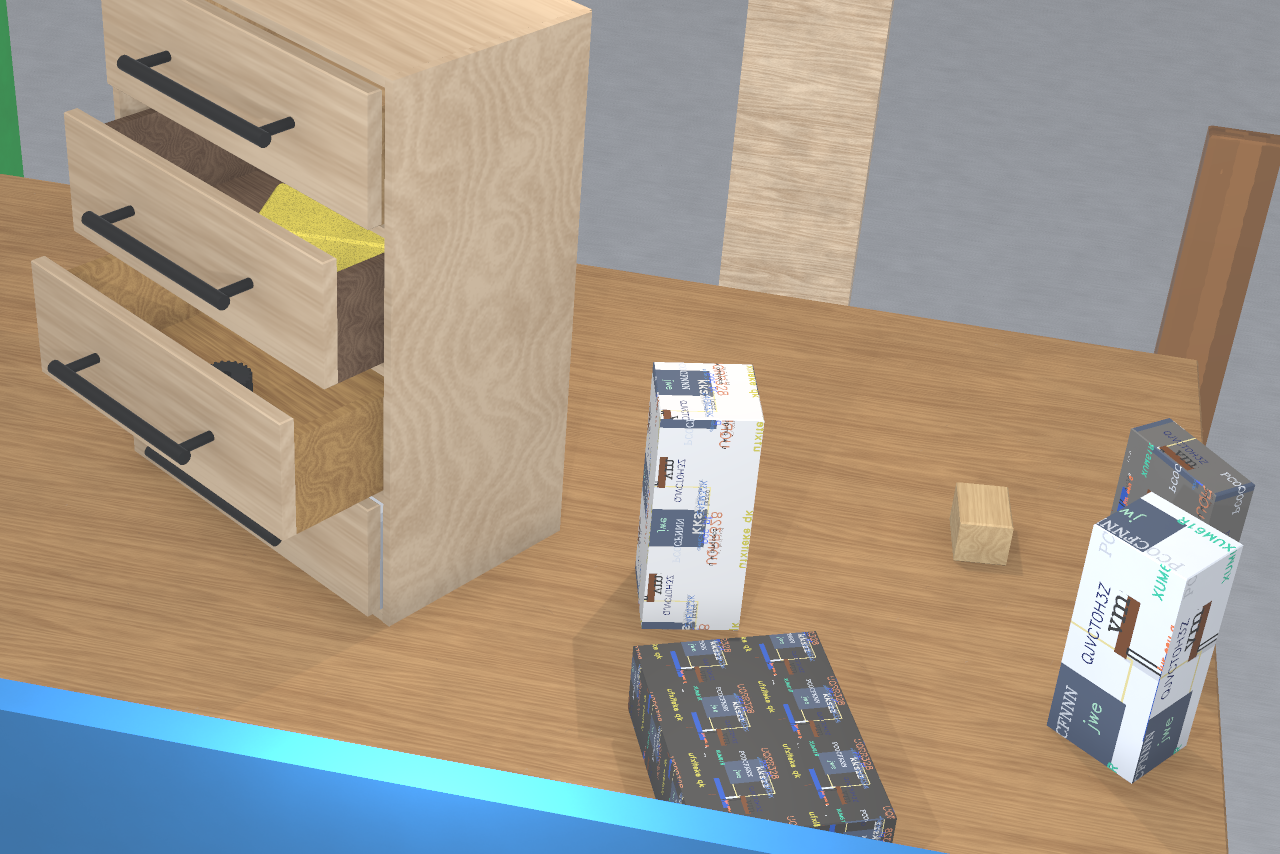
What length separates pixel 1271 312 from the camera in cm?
397.4

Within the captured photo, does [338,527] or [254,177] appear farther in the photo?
[254,177]

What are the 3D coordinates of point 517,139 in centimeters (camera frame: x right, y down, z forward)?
(-8.4, -19.6, 144.6)

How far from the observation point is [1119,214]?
167.90 inches

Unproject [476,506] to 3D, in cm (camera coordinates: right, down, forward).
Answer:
(-12.3, 6.0, 159.4)

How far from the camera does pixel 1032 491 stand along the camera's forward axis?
5.853 ft

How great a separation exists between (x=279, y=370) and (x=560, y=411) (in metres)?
0.221

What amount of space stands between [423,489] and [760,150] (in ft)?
6.282

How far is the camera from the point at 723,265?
3480 millimetres

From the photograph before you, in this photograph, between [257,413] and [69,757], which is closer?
[69,757]

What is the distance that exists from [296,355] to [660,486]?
0.278 m

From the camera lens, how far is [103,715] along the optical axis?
3.154 feet

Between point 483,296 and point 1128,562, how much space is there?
1.574ft

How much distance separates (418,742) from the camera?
147.5cm

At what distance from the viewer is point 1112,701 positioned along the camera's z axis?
1.478m

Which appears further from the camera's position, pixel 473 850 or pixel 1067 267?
pixel 1067 267

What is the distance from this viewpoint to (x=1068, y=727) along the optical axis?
151.9 centimetres

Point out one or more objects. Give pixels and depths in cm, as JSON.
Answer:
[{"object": "box", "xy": [698, 495], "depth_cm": 152.9}]
